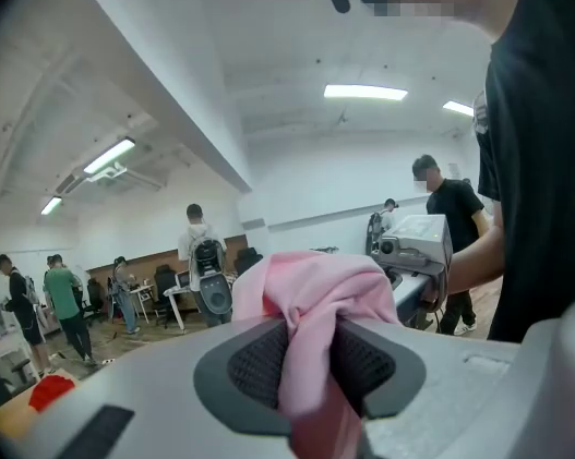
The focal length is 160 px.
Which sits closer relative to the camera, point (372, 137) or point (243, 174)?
point (243, 174)

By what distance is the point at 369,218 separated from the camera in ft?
10.059

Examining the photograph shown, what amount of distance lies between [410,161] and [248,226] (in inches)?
148.83

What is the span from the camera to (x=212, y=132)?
130.0 cm

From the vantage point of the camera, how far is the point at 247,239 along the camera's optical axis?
3.016 m

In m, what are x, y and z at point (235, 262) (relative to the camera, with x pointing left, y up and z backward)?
(0.939, -0.581, -2.903)

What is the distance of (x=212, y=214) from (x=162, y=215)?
1141 millimetres

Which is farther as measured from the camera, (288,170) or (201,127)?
(288,170)

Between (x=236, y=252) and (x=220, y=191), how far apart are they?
120.4 centimetres

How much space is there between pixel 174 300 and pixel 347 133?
455.2 cm

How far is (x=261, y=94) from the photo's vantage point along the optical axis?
2.032 metres

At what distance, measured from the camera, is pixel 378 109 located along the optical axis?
2411 mm

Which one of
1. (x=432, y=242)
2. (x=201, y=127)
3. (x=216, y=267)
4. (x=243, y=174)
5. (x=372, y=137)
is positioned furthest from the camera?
(x=372, y=137)

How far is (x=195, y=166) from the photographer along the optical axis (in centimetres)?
306.9

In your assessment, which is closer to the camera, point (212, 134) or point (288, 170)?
point (212, 134)

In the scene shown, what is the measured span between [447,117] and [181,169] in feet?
19.893

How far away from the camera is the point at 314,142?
3034 millimetres

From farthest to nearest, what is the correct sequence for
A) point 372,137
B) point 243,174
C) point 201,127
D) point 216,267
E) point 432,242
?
point 372,137 → point 243,174 → point 216,267 → point 201,127 → point 432,242

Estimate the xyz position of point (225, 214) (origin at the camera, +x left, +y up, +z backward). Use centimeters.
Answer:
(118.7, 28.9, -310.0)

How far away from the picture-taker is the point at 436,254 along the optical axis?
0.136 metres

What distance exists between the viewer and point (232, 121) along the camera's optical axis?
205.6 cm

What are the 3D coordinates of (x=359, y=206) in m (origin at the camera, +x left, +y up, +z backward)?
(-1.408, 0.457, -3.039)

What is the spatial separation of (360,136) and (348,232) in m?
2.076
